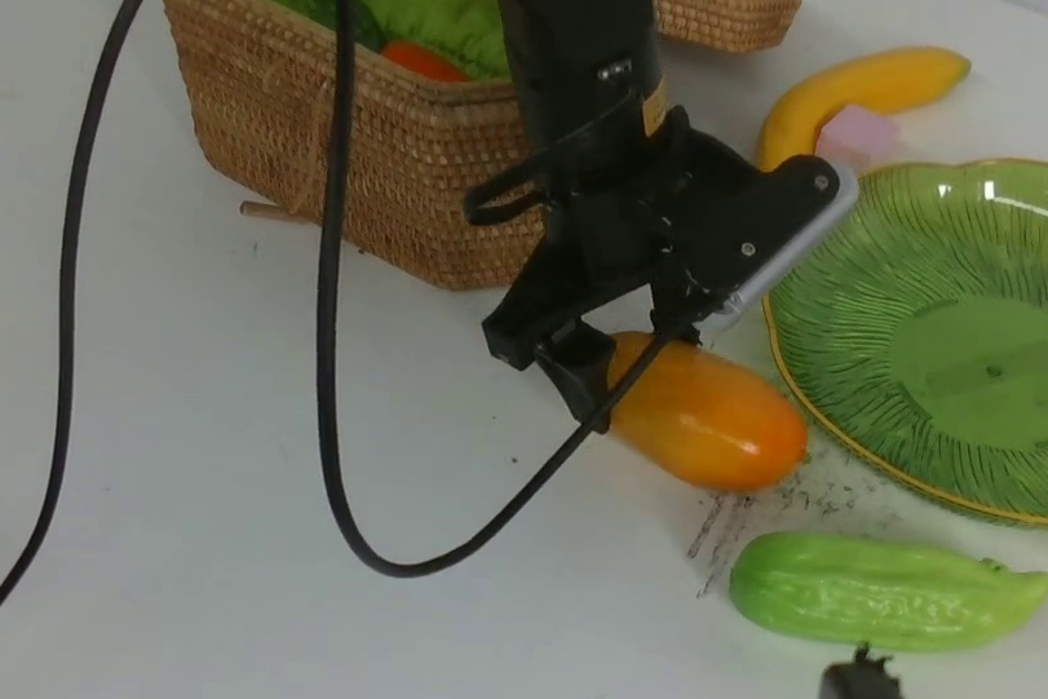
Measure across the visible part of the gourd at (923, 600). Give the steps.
True size: about 12.4 cm
Endpoints: (730, 573), (1032, 616)
Apparent size = sqrt((1032 - 730)^2 + (616 - 573)^2) = 305 px
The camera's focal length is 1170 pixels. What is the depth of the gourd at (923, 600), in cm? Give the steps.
Distance = focal length * true size / apparent size = 1170 * 12.4 / 305 = 47.6 cm
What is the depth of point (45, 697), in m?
0.514
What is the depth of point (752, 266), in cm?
45.1
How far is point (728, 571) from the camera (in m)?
0.544
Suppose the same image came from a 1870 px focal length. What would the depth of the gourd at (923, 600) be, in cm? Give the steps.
Distance = focal length * true size / apparent size = 1870 * 12.4 / 305 = 76.0 cm
